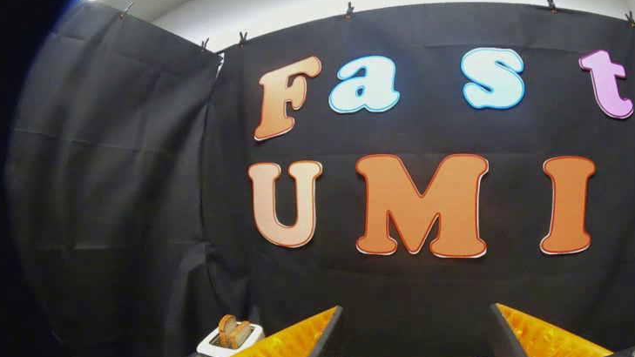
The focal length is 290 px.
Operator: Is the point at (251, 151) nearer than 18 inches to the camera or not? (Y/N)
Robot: N
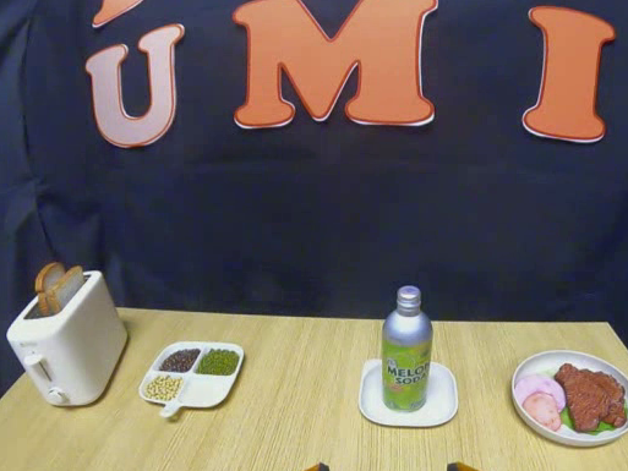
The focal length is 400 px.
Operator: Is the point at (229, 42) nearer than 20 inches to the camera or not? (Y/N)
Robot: N
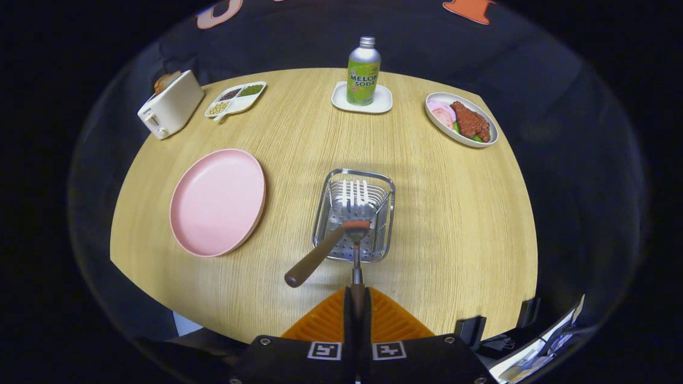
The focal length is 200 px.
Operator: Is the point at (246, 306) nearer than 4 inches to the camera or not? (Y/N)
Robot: N
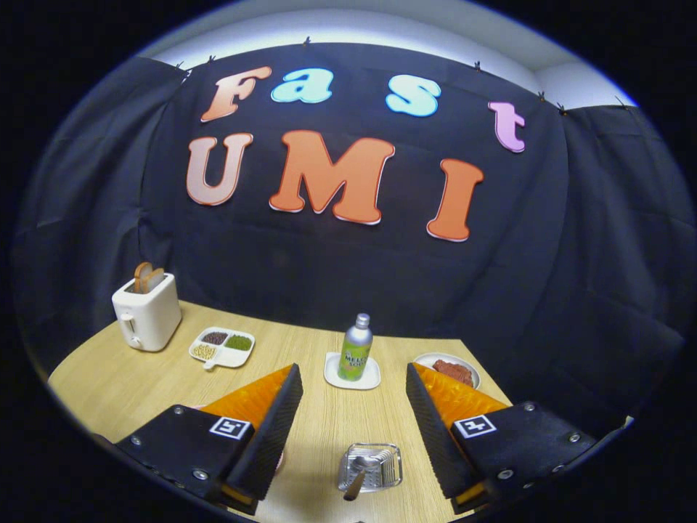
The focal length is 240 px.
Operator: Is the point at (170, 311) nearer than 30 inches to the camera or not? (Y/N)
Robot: Y
